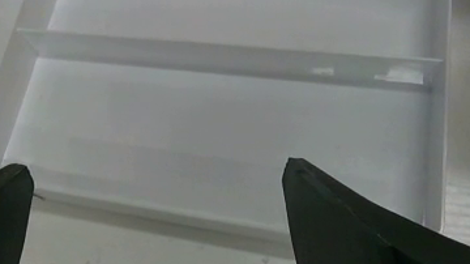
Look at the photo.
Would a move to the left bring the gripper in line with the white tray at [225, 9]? No.
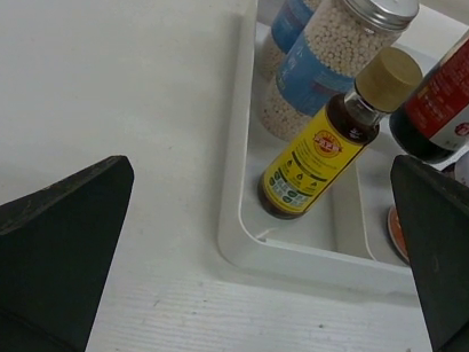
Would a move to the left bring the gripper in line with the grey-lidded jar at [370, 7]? No.
